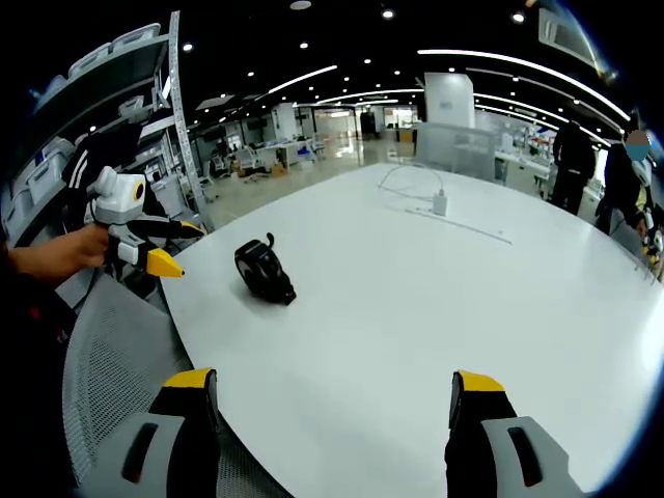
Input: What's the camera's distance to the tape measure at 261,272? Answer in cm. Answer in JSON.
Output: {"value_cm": 29.6}
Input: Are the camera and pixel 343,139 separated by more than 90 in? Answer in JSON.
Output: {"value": true}
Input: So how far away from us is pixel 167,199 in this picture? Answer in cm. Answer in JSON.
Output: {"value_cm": 88.7}
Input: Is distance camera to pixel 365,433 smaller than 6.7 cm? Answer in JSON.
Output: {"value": false}
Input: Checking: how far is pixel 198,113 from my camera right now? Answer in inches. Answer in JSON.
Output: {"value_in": 150.5}
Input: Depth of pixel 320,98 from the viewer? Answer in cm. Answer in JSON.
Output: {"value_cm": 488.8}
